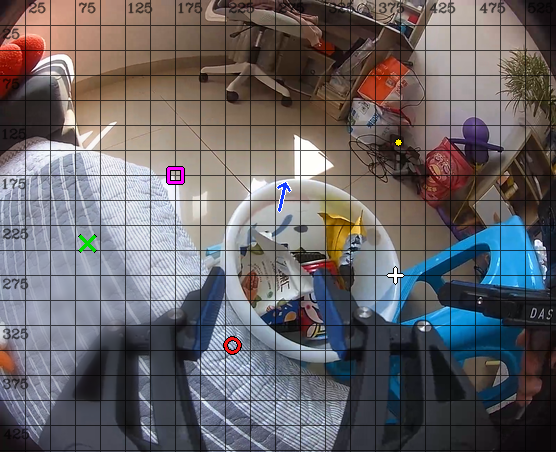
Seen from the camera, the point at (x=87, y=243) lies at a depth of 157mm.
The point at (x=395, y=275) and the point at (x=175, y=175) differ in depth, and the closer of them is the point at (x=395, y=275).
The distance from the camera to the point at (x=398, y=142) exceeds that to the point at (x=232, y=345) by 870mm.
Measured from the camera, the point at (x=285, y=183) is 227mm away.
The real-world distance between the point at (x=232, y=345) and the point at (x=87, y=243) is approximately 173mm.
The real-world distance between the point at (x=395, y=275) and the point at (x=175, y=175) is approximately 608mm.
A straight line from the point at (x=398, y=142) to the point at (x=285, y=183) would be 1160mm long.
